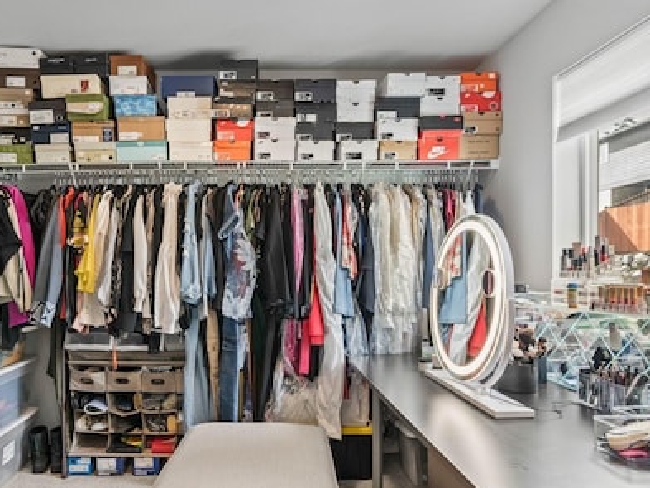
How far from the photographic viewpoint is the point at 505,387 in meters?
1.79

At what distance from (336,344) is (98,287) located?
1335 mm

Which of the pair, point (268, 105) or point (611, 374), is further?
point (268, 105)

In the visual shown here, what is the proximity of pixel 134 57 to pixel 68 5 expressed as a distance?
501 mm

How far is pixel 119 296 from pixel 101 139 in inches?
36.8

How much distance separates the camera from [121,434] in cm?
275

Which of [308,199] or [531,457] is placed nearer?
[531,457]

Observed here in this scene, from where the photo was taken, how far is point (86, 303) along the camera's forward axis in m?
2.61

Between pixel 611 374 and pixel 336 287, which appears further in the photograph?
pixel 336 287

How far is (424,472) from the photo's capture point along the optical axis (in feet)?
8.88

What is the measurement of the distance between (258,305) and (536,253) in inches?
59.3

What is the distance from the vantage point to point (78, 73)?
277 centimetres

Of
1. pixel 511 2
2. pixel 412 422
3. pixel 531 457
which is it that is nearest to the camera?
pixel 531 457

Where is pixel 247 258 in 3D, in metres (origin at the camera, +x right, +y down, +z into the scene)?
(-0.43, 0.08, 2.65)

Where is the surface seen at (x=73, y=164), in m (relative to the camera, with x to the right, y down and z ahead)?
(-1.48, -0.47, 2.80)

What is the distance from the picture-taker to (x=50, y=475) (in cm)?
269

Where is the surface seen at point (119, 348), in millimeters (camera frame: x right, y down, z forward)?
(-1195, 606, 2749)

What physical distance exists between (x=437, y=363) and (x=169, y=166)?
6.21 ft

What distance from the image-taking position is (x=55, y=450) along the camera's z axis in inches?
108

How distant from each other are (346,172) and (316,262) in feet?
2.50

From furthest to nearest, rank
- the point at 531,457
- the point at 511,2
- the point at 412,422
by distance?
the point at 511,2 → the point at 412,422 → the point at 531,457

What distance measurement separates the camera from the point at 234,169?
3028mm

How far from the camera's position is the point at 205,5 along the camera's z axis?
2.44 meters
